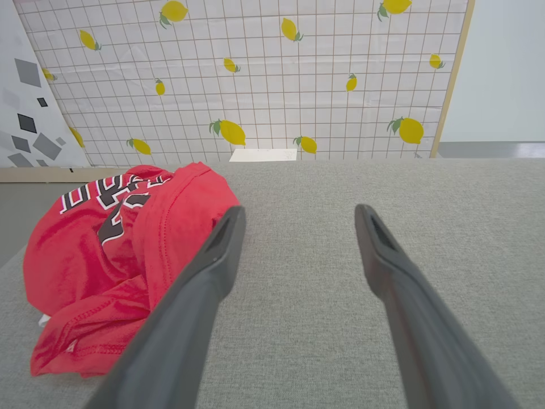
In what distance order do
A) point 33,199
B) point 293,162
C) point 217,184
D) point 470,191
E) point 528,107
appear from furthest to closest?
point 33,199
point 528,107
point 293,162
point 470,191
point 217,184

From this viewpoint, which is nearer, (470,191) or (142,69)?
(470,191)

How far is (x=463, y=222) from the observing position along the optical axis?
278mm

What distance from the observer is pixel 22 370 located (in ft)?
0.681

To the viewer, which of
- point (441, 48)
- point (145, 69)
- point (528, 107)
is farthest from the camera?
point (528, 107)

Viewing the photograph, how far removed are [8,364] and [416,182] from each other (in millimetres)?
439

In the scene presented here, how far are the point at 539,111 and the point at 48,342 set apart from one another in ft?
4.709

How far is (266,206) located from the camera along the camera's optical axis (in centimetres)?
32.9

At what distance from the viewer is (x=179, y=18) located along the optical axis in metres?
0.731

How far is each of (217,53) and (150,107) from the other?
0.947 feet

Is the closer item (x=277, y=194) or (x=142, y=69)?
(x=277, y=194)

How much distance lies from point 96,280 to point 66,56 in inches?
36.02

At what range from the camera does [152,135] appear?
96.2cm

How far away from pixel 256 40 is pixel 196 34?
16.9cm

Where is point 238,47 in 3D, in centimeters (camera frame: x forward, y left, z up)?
(76.1, 9.6, 44.3)

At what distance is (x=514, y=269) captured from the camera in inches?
8.92

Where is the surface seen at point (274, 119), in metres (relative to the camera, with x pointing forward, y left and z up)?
(0.879, -0.008, 0.278)

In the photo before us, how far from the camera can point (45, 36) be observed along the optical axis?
2.593ft

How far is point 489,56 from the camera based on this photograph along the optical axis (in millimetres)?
845

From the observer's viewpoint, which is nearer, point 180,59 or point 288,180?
point 288,180

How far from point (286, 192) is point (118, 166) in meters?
0.923

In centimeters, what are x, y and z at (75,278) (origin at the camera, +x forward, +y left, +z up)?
(22.4, 15.5, -5.8)

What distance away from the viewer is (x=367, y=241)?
89mm
